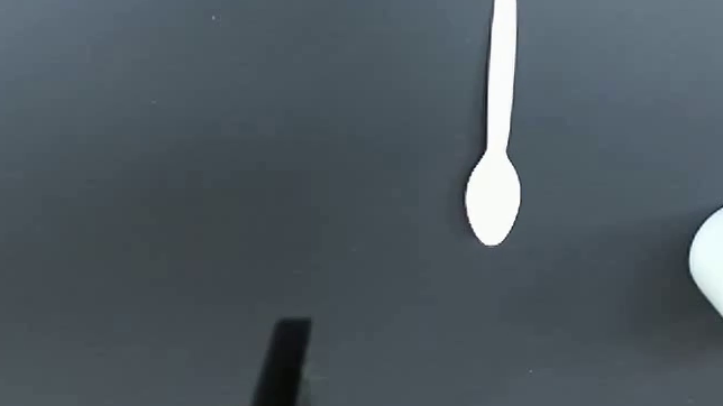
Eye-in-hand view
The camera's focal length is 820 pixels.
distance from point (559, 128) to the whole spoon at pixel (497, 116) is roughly 4 cm
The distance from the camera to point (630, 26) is 46 cm.
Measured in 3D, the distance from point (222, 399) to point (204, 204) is 13 cm.
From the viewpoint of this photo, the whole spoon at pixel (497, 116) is 46 cm away.
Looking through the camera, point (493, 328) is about 52 cm away.
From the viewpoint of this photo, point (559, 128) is 48 cm away.
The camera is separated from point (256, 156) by 46 cm.
